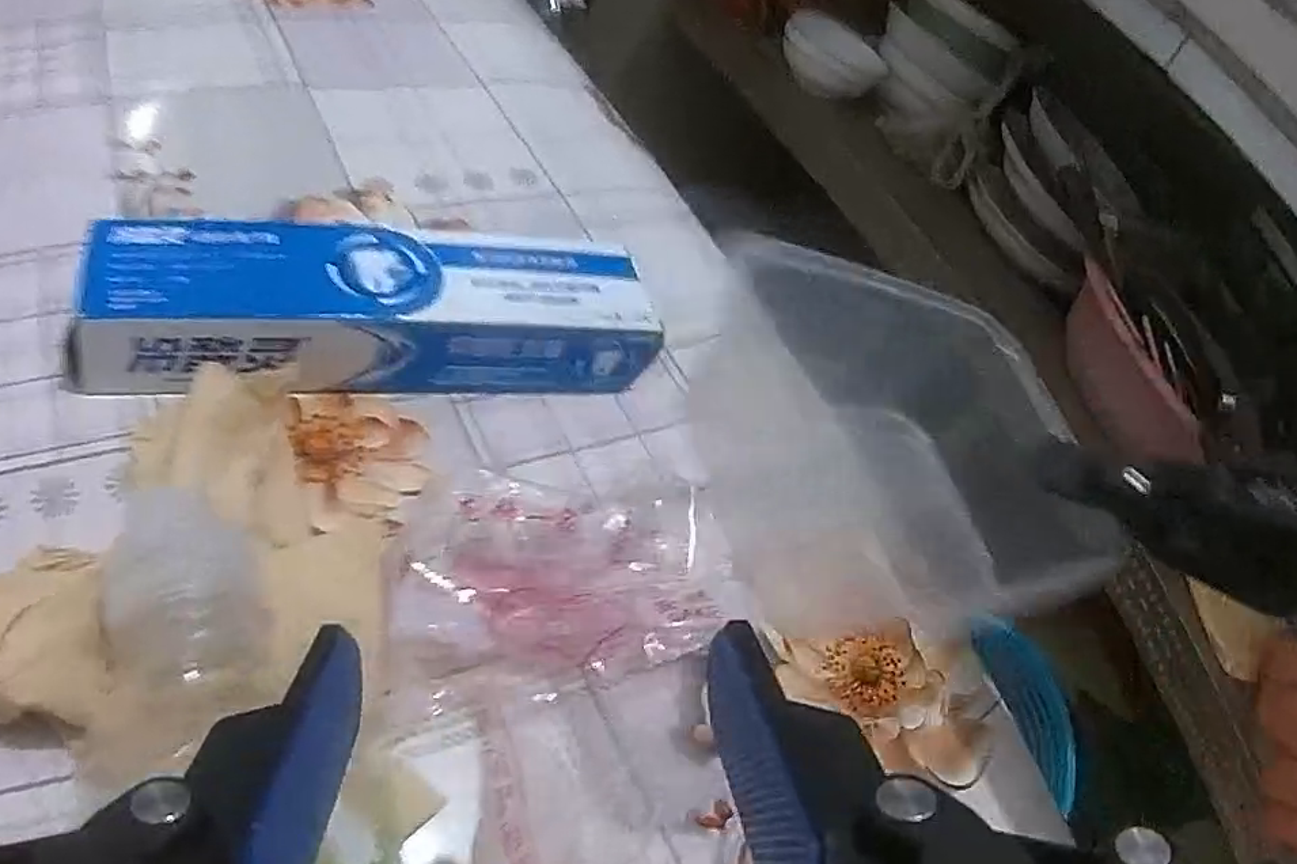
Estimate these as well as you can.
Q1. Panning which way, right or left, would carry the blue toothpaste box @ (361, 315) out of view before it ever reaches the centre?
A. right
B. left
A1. A

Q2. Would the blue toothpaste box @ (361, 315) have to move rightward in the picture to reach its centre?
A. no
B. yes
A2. B

